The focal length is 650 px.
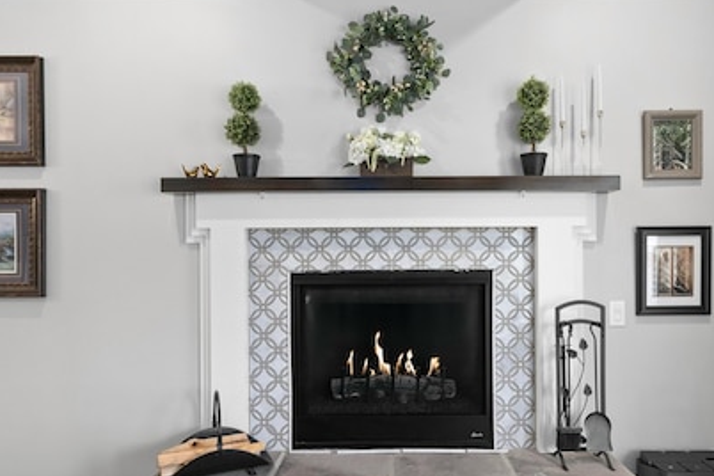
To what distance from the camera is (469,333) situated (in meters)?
2.96

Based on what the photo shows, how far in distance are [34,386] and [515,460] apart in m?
2.18

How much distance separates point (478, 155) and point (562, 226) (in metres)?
0.49

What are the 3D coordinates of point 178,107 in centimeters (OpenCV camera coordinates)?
(-80, -59, 302)

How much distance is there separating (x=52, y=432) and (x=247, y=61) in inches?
75.2

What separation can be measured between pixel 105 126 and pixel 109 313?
0.85 meters

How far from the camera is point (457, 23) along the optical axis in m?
2.96

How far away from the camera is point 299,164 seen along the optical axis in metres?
3.00

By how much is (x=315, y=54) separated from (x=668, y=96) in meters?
1.61

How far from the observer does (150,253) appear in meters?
3.00

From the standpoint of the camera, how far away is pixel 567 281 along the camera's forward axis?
2.85 m

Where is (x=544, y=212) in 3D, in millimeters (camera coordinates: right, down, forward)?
(838, -114, 2856)

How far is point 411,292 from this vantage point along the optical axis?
298cm

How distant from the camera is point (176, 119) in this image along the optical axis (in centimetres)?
302

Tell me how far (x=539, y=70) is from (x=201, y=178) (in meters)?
1.58

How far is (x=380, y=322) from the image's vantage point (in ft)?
9.82

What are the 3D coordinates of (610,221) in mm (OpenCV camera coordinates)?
(1154, -76, 2895)

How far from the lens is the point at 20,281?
300 cm
